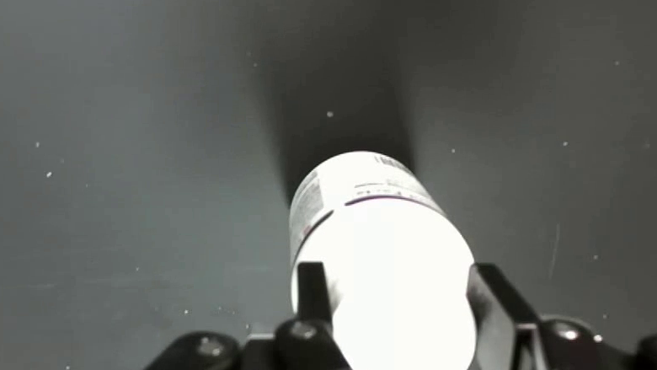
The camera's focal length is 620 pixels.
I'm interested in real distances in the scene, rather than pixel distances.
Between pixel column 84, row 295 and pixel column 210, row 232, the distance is 6.6 centimetres.
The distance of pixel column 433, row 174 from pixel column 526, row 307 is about 13.6 centimetres.
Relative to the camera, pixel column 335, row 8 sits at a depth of 24.9 centimetres.
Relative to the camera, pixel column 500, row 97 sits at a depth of 26.5 centimetres.
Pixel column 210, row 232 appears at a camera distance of 27.1 centimetres.
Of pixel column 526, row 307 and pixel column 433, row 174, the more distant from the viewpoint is pixel column 433, row 174.
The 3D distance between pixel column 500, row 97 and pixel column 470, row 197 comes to 4.4 centimetres.
